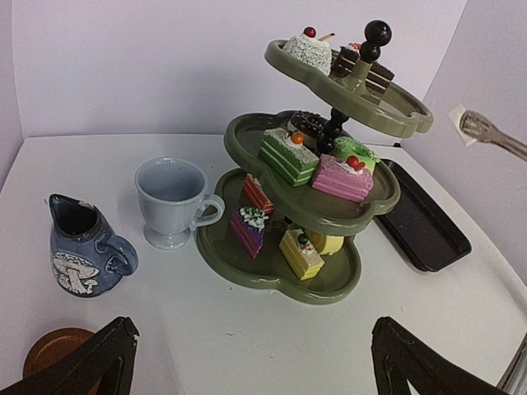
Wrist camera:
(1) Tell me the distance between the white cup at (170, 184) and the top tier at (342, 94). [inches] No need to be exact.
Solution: About 10 in apart.
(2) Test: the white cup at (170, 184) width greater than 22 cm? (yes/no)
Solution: no
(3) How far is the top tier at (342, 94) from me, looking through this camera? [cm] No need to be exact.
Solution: 21 cm, roughly.
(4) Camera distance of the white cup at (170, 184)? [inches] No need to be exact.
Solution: Depth: 14 in.
